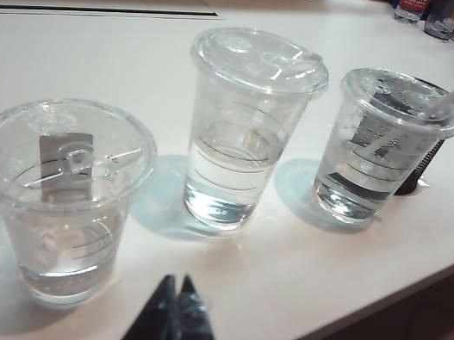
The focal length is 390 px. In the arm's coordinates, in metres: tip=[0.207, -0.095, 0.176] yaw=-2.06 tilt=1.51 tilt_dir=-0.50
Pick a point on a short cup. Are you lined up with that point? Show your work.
Short cup: at (63, 186)
Going straight down, the gripper lands: below the picture
Gap right in the picture ≈ -0.062 m
Gap up in the picture ≈ 0.101 m
Picture right, in the arm's axes = (cos(yaw), sin(yaw)) = (cos(-2.06), sin(-2.06)) = (-0.470, -0.883)
Picture up, in the arm's axes = (-sin(yaw), cos(yaw)) = (0.883, -0.470)
Move = gap right × picture right + gap up × picture up = -0.062 × (-0.470, -0.883) + 0.101 × (0.883, -0.470) = (0.118, 0.007) m
Target = tip + move = (0.207, -0.095) + (0.118, 0.007) = (0.325, -0.088) m
Distance to move = √(0.118² + 0.007²) = 0.118 m
Lined up (within 0.02 m)? 0.118 ≥ 0.02, so no
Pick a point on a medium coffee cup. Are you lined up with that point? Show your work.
Medium coffee cup: at (385, 143)
Going straight down, the gripper lands: below the picture
Gap right in the picture ≈ 0.152 m
Gap up in the picture ≈ 0.193 m
Picture right, in the arm's axes = (cos(yaw), sin(yaw)) = (cos(-2.06), sin(-2.06)) = (-0.470, -0.883)
Picture up, in the arm's axes = (-sin(yaw), cos(yaw)) = (0.883, -0.470)
Move = gap right × picture right + gap up × picture up = 0.152 × (-0.470, -0.883) + 0.193 × (0.883, -0.470) = (0.099, -0.225) m
Target = tip + move = (0.207, -0.095) + (0.099, -0.225) = (0.306, -0.320) m
Distance to move = √(0.099² + (-0.225)²) = 0.246 m
Lined up (within 0.02 m)? 0.246 ≥ 0.02, so no
